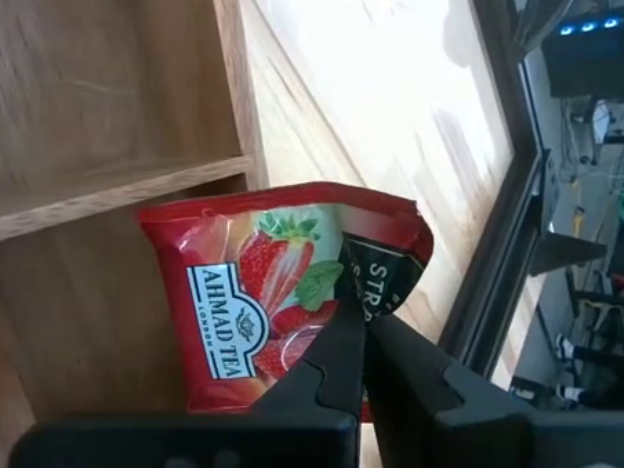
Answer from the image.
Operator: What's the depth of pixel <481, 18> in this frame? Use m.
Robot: 0.319 m
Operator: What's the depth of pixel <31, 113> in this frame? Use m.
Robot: 0.120 m
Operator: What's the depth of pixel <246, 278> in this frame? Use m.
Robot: 0.106 m
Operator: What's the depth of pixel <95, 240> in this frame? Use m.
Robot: 0.138 m
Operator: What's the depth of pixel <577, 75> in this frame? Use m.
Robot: 2.936 m
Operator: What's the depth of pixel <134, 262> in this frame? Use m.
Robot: 0.148 m
